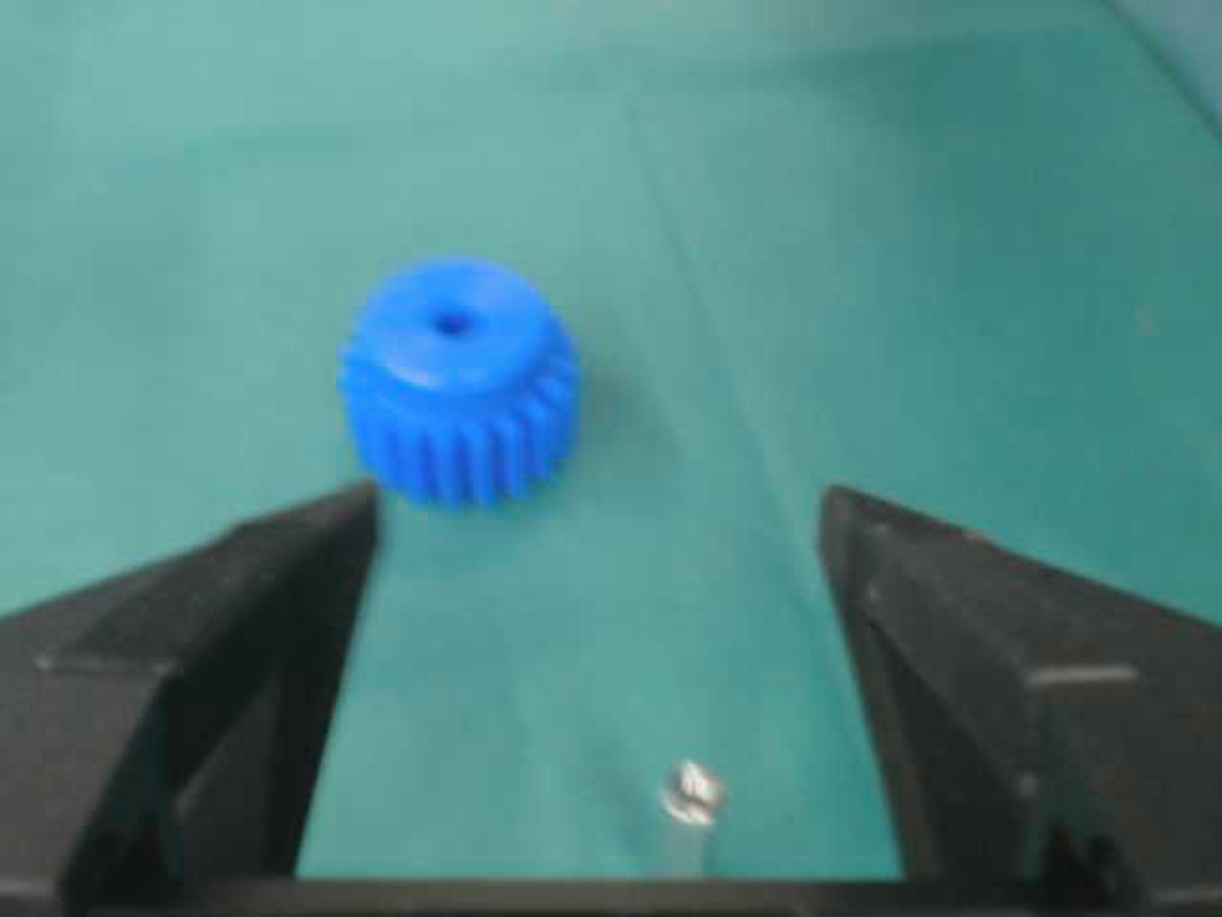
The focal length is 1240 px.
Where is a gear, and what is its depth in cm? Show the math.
Pixel: (457, 377)
Edge pixels: (459, 258), (459, 505)
Size in pixels = 505 − 258 = 247 px
Actual size ≈ 6.9 cm
Depth = focal length × actual size / size in pixels = 1240 × 6.9 / 247 = 34.6 cm
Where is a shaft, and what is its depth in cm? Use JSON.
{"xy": [692, 789], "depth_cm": 25.8}
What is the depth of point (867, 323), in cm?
39.7
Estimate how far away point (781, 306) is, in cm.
40.2
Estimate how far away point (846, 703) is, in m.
0.309
